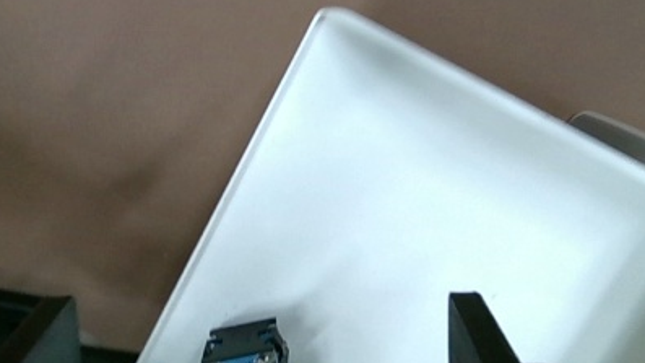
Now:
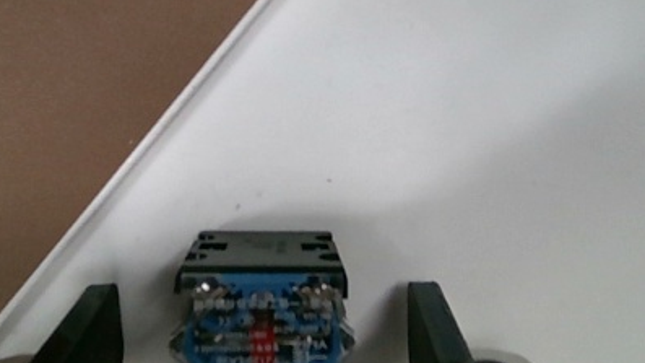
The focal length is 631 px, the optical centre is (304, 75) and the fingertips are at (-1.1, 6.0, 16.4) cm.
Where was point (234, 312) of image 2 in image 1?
out of view
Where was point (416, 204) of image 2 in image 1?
[315, 298]
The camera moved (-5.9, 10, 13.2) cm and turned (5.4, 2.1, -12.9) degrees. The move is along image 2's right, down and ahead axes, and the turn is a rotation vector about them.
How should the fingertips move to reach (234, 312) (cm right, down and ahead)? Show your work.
In image 1: out of view, so can't triangulate
Depth ≈ 13.1 cm
Right of the camera = (x - centre x) * depth / focal length = (234 - 304) * 13.1 / 631 = -1.5 cm
Down from the camera = (y - centre y) * depth / focal length = (312 - 75) * 13.1 / 631 = 4.9 cm
From the fingertips = (right, down, depth) - fingertips = (-1.5, 4.9, 13.1) - (-1.1, 6.0, 16.4) = (-0.4, -1.1, -3.3) cm
Would closing now pinch that exact spot? maybe
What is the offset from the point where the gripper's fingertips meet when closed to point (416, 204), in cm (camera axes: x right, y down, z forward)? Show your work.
In image 1: (315, 298)
Lens distortion: small
With the camera's turn undone = (315, 298) rotated by (-5.4, -2.1, 12.9) degrees = (233, 361)
Disparity in x = 233 - 416 = -183 px
Pixels from centre = 233 - 304 = -71 px
Depth = (focal length * move right - pixels from centre * move ahead) / disparity = (631 * (-5.9) - (-71) * 13.2) / (-183) = (-3722.9 - (-937.2)) / (-183) = -2785.7 / (-183) = 15.2 cm
Right of the camera = (x - centre x) * depth / focal length = (416 - 304) * 15.2 / 631 = 2.7 cm
Down from the camera = (y - centre y) * depth / focal length = (204 - 75) * 15.2 / 631 = 3.1 cm
From the fingertips = (right, down, depth) - fingertips = (2.7, 3.1, 15.2) - (-1.1, 6.0, 16.4) = (3.8, -2.9, -1.2) cm
Would closing now pinch that exact spot? no
